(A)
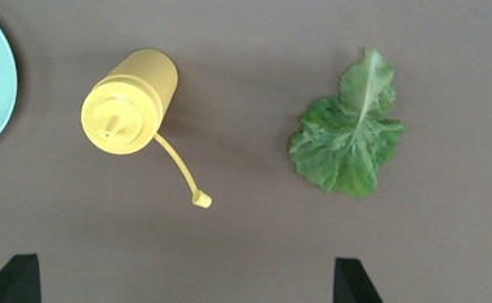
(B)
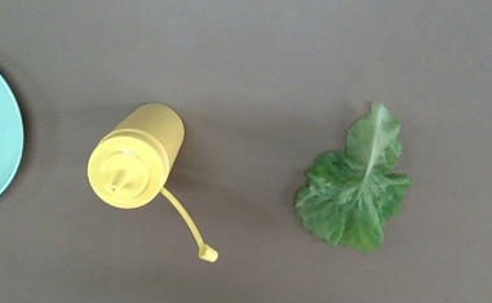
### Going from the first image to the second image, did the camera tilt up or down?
up

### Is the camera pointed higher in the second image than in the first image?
yes

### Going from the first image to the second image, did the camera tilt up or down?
up

